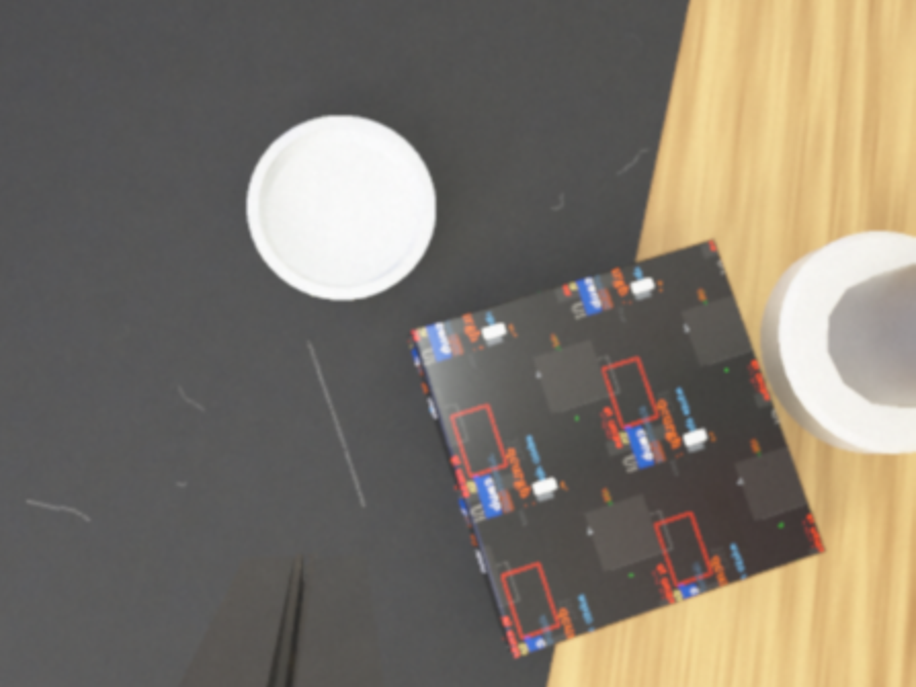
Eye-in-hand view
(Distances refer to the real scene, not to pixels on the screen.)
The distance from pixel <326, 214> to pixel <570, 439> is 13.3 cm.
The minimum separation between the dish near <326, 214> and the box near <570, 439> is 2.0 cm.
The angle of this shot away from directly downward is 10°.
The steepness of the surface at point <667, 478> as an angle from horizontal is 0°.
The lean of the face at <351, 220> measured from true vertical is 90°.
